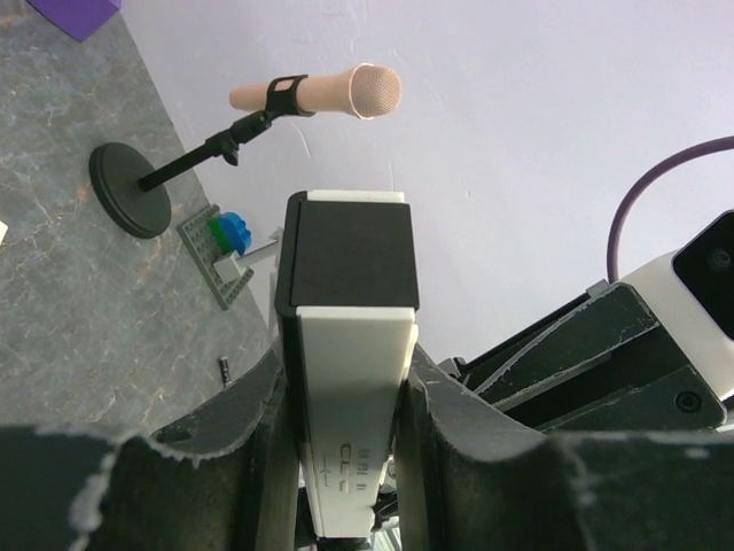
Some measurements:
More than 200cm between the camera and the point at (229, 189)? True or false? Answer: False
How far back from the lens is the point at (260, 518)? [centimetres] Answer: 6.5cm
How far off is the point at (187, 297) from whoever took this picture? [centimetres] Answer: 60.2cm
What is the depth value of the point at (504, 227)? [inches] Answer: 29.9in
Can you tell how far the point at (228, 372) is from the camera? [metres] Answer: 0.624m
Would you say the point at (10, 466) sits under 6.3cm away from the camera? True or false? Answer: True
